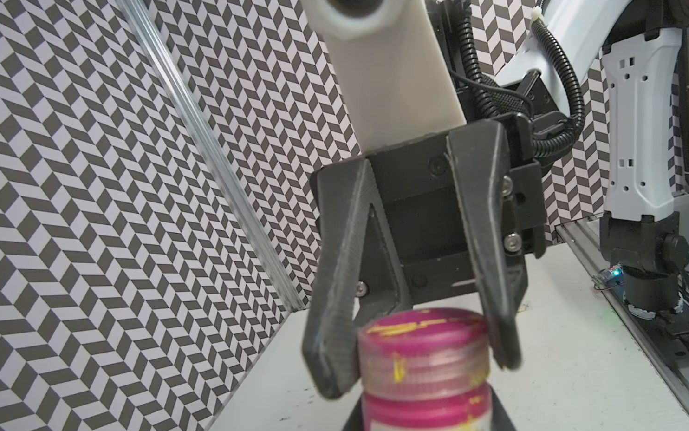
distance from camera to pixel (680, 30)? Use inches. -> 9.8 in
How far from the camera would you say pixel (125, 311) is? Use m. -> 0.574 m
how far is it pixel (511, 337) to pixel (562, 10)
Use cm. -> 29.3 cm
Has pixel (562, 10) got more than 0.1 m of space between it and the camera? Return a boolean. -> true
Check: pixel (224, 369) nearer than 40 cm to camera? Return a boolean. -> false
